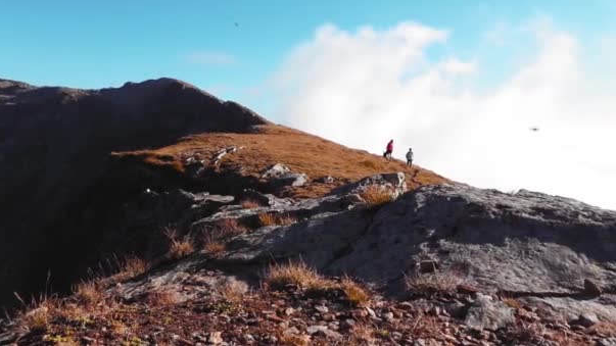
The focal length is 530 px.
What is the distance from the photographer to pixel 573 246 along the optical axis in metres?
9.40

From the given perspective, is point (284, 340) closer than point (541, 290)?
Yes

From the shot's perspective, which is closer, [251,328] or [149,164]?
[251,328]

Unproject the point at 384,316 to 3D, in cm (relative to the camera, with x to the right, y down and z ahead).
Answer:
(109, 205, 756)

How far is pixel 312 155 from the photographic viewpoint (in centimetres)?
5166

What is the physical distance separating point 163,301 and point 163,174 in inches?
1594

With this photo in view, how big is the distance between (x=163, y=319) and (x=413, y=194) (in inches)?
261

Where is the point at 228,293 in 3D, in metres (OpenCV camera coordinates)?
(-1.29, 1.96, 8.63)

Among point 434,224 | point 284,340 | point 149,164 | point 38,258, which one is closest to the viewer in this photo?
point 284,340

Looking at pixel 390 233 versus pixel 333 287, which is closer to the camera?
pixel 333 287

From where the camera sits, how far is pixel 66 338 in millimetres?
6605

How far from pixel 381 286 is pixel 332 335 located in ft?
7.05

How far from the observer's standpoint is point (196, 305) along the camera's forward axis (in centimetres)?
825

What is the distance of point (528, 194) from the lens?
12.3 metres

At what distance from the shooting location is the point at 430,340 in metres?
6.81

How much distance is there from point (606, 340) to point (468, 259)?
270 cm

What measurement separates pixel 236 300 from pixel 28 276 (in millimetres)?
57178

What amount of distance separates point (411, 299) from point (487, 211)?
11.0 feet

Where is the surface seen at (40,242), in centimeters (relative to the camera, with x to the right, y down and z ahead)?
(-3274, 850, 6504)

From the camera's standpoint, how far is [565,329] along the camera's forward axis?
723cm

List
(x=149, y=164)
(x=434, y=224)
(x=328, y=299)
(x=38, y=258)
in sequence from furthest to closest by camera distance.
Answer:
(x=38, y=258)
(x=149, y=164)
(x=434, y=224)
(x=328, y=299)

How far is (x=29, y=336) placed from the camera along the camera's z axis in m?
6.95

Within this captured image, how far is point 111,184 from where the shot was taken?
55.5m
